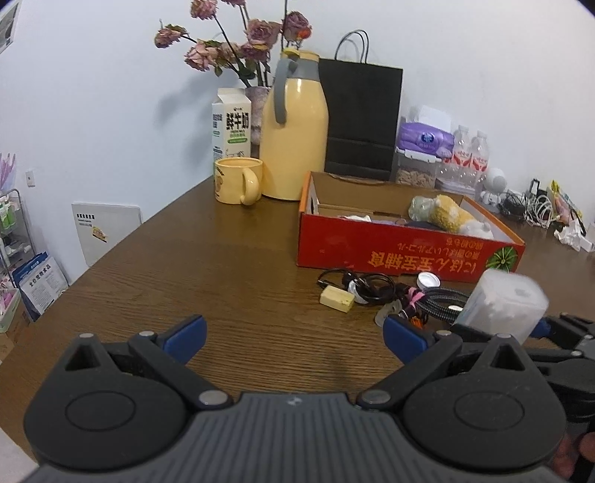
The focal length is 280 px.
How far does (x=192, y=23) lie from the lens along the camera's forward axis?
587 millimetres

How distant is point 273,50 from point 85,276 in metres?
0.70

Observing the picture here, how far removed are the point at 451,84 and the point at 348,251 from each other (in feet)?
2.17

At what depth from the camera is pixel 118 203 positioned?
0.90m

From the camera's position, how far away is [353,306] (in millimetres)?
281

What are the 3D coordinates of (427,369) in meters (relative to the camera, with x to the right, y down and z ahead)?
(0.039, 0.036, 0.070)

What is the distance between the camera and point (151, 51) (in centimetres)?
63.3

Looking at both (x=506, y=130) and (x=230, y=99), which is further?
(x=506, y=130)

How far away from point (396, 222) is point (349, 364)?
13.81 inches

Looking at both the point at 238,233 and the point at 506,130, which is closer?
the point at 238,233

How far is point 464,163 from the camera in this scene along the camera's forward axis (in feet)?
2.13

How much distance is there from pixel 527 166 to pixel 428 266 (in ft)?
2.45

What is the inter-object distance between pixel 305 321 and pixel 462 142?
71.7cm

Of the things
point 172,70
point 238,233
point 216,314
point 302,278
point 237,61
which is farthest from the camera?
point 172,70

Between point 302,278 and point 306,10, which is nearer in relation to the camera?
point 302,278

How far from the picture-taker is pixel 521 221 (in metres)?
0.64

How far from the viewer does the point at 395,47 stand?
57.5 cm

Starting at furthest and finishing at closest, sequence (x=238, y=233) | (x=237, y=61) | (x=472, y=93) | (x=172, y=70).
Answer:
(x=172, y=70), (x=472, y=93), (x=237, y=61), (x=238, y=233)

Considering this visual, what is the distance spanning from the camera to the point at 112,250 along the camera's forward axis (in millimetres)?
343

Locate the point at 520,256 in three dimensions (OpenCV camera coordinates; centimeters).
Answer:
(32.0, 1.0, 30.0)

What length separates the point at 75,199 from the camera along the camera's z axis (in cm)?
91.1

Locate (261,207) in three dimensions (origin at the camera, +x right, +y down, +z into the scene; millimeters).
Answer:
(-64, -78, 515)

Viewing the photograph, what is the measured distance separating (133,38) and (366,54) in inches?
29.73
